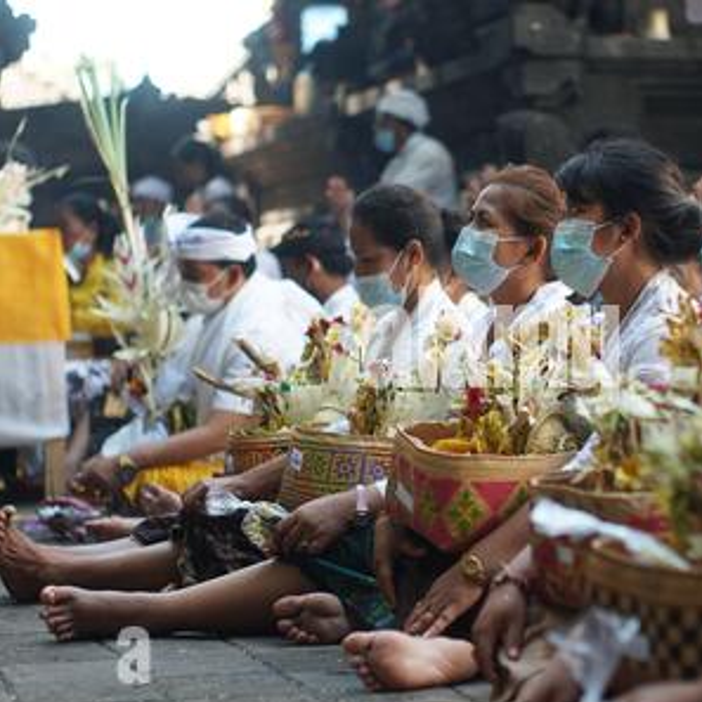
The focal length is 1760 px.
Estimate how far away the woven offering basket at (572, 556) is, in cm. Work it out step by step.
Endpoints: (568, 473), (568, 610)
Actual size: about 27.8 cm
Size in pixels = 610 - 473 = 137 px
Distance = focal length * actual size / size in pixels = 1760 * 27.8 / 137 = 357.1 cm
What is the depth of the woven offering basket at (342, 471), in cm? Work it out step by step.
Endpoints: (283, 469), (388, 468)
Actual size: about 30.4 cm
Size in pixels = sqrt((388 - 283)^2 + (469 - 468)^2) = 105 px
Distance = focal length * actual size / size in pixels = 1760 * 30.4 / 105 = 509.6 cm
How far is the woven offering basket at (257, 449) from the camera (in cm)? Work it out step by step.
Endpoints: (224, 463), (290, 431)
Actual size: about 24.7 cm
Size in pixels = sqrt((290 - 224)^2 + (463 - 431)^2) = 73 px
Distance = focal length * actual size / size in pixels = 1760 * 24.7 / 73 = 595.5 cm
